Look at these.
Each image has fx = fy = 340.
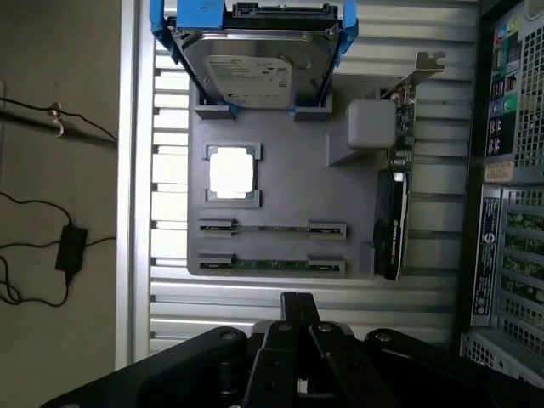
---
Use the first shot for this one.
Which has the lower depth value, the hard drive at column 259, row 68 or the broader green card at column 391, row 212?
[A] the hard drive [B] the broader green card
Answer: A
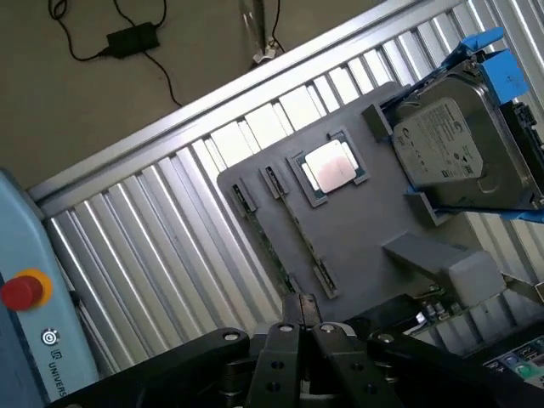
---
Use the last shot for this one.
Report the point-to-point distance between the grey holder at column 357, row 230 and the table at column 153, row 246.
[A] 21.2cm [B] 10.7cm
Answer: A
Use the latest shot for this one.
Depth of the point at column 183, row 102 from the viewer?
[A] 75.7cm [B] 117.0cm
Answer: B
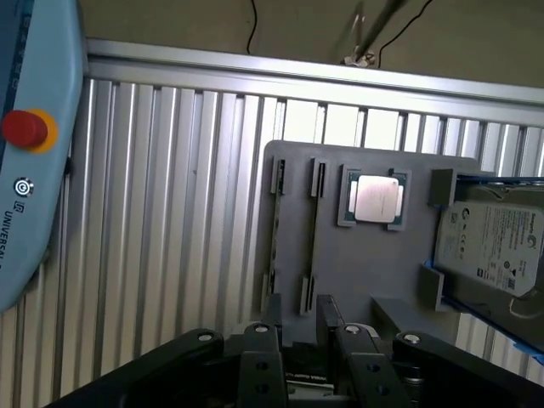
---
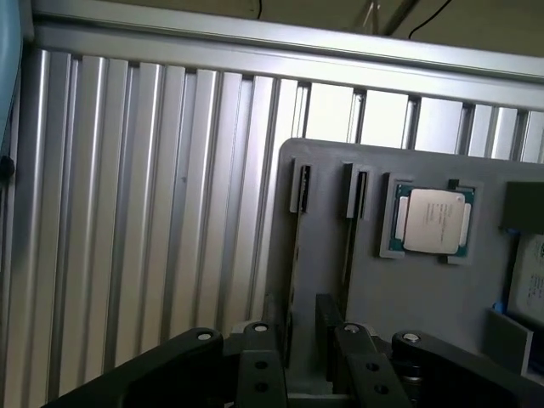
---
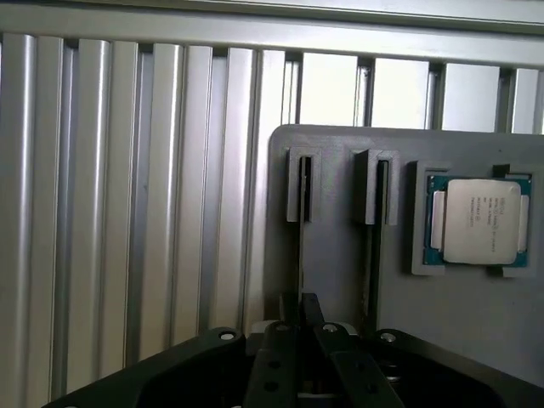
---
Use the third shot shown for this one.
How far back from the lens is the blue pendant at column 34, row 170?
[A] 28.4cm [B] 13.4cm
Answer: A
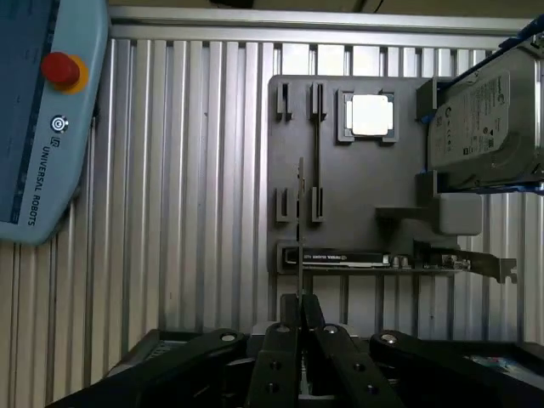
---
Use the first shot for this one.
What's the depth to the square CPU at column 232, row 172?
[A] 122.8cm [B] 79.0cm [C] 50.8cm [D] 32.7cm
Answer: D
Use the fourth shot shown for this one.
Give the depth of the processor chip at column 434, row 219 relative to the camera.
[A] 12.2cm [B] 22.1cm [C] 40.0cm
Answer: B
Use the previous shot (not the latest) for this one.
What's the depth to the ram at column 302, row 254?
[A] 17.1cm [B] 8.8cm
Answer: A
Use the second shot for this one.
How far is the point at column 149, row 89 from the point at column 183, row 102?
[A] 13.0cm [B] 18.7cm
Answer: A
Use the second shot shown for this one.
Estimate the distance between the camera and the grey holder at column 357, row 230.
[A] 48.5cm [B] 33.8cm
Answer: B
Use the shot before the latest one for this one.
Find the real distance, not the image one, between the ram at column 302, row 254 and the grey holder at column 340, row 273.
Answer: 2.4cm.
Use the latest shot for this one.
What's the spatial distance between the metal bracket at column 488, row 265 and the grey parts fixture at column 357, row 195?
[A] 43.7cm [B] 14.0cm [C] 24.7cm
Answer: B
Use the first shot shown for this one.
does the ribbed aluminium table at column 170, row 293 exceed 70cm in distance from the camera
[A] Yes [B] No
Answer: B
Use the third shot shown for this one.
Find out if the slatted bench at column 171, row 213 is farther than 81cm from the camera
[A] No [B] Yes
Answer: A
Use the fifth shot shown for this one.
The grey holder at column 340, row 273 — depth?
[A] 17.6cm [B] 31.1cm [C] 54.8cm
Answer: A
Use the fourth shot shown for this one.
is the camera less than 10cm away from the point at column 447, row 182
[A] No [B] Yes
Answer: A
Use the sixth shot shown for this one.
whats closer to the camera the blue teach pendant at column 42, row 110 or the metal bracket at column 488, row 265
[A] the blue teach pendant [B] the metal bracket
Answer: B
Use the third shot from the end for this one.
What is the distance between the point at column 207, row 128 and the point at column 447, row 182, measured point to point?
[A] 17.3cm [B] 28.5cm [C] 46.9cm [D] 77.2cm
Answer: A
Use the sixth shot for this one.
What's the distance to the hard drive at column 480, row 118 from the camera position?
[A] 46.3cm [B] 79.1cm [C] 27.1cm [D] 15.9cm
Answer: C
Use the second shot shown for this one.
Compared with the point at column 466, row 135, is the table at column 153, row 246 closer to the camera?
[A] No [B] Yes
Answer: A
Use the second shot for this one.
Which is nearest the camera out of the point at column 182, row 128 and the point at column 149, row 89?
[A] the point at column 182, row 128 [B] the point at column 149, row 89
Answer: A
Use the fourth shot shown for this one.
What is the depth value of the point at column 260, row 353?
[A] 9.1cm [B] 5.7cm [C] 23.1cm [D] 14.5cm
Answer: A
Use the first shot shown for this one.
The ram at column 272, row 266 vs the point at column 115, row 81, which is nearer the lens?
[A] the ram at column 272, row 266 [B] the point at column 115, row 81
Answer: A
